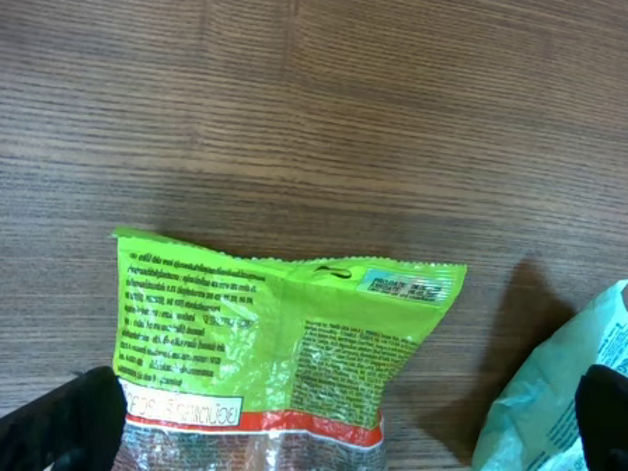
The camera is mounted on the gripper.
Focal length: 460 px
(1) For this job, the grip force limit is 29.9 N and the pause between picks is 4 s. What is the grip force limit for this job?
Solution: The grip force limit is 29.9 N.
(2) Range to the spot at (147,152)? Roughly is fine. Spell it out.
Solution: eight inches
(3) Where along the depth axis is the green snack bag at (283,330), counting from the camera? Roughly is fine. Spell it out.
Solution: seven inches
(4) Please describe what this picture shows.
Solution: A bright green plastic packet with a red stripe and printed text lies on a brown wood-grain surface, with a pale teal packet partly in view at the right and black gripper fingers at the bottom corners.
(5) I'd like to know which is nearer the camera: the spot at (464,42) or the spot at (328,425).
Solution: the spot at (328,425)
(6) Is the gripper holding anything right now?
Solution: The gripper does not appear to be holding anything, as its black fingers are spread apart near the bottom corners.
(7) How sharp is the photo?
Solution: Slightly soft, with small print hard to read
